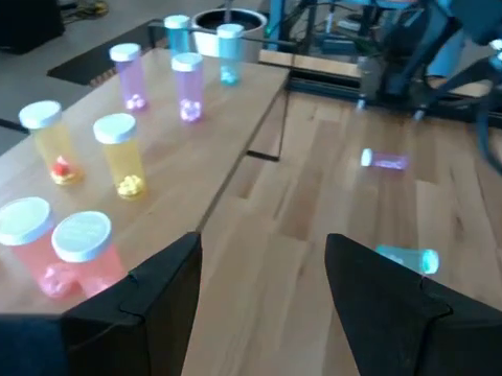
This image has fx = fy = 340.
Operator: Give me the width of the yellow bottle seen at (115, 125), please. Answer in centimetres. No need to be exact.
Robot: 2 centimetres
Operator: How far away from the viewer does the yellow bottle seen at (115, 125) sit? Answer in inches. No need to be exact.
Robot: 9 inches
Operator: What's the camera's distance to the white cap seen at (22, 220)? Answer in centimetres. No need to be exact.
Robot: 16 centimetres
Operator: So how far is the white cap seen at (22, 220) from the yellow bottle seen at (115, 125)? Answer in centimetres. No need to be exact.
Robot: 9 centimetres
